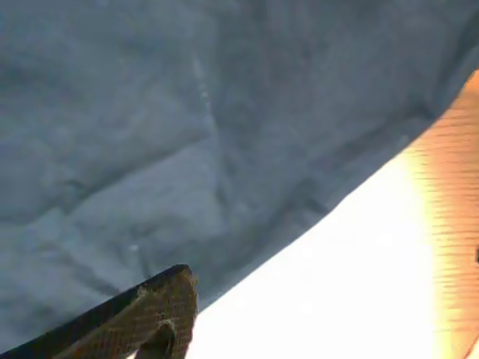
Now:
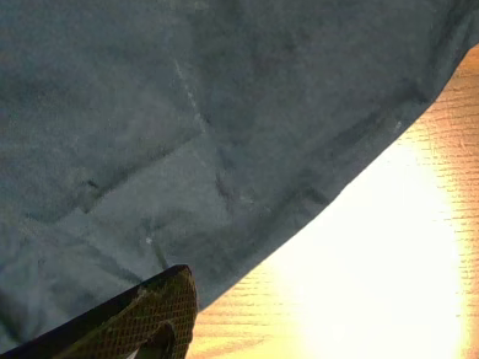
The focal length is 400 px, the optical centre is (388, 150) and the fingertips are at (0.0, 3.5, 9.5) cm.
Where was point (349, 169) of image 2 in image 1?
[351, 180]
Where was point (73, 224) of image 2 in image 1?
[48, 226]
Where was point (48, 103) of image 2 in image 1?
[35, 94]
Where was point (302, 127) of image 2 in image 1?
[309, 135]
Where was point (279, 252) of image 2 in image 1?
[269, 263]
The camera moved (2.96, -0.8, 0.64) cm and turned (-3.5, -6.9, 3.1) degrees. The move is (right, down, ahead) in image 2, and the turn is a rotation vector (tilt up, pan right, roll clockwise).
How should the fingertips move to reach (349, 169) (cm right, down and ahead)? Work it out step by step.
Same point in image 1: (351, 180)
Lens distortion: small
Without the rotation = (351, 180) rotated by (3.5, 6.9, -3.1) degrees = (400, 156)
Parallax in x = 400 - 349 = 51 px
Pixels from centre = 400 - 388 = 12 px
Depth = (focal length · move right - pixels from centre · move ahead) / parallax = (400 · 2.96 - 12 · 0.64) / 51 = (1184 - 7.68) / 51 = 1176.32 / 51 = 23.1 cm
Right of the camera = (x - centre x) · depth / focal length = (349 - 388) · 23.1 / 400 = -2.3 cm
Down from the camera = (y - centre y) · depth / focal length = (169 - 150) · 23.1 / 400 = 1.1 cm
Offset = (right, down, depth) - fingertips = (-2.3, 1.1, 23.1) - (0.0, 3.5, 9.5) = (-2.3, -2.4, 13.6) cm
Between the fingers? no
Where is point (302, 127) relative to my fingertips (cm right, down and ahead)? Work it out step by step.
Same point in image 1: (309, 135)
Lens distortion: small
Without the rotation = (309, 135) rotated by (3.5, 6.9, -3.1) degrees = (357, 114)
Parallax in x = 357 - 302 = 55 px
Pixels from centre = 357 - 388 = -31 px
Depth = (focal length · move right - pixels from centre · move ahead) / parallax = (400 · 2.96 - (-31) · 0.64) / 55 = (1184 - (-19.84)) / 55 = 1203.84 / 55 = 21.9 cm
Right of the camera = (x - centre x) · depth / focal length = (302 - 388) · 21.9 / 400 = -4.7 cm
Down from the camera = (y - centre y) · depth / focal length = (127 - 150) · 21.9 / 400 = -1.3 cm
Offset = (right, down, depth) - fingertips = (-4.7, -1.3, 21.9) - (0.0, 3.5, 9.5) = (-4.7, -4.8, 12.4) cm
Between the fingers? no
